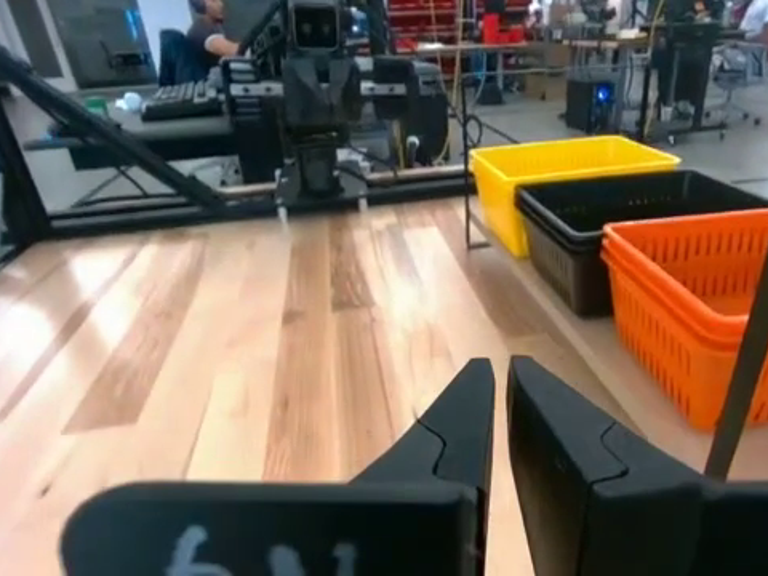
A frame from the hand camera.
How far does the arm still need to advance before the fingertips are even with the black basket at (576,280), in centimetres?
23.1 centimeters
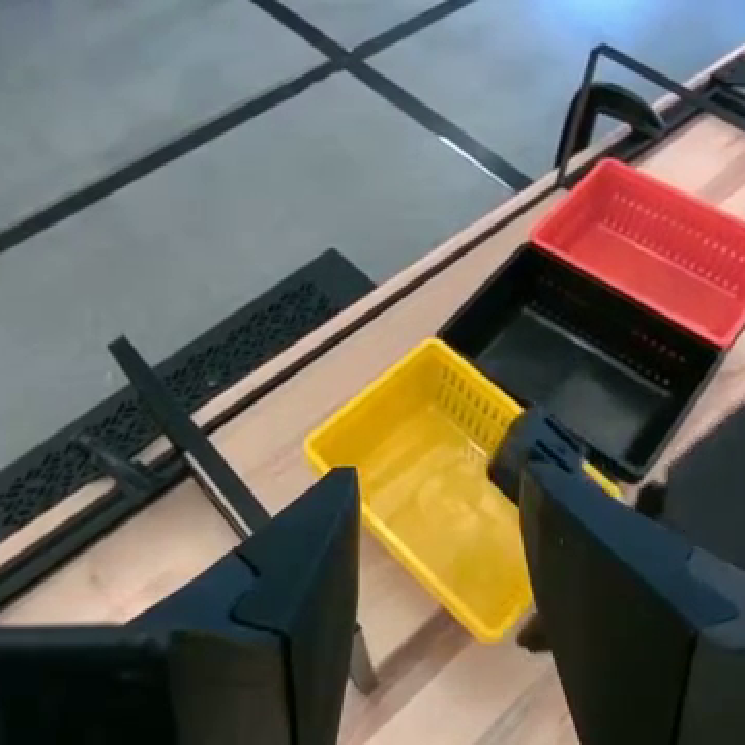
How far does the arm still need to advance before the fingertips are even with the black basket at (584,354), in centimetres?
38.7 centimeters
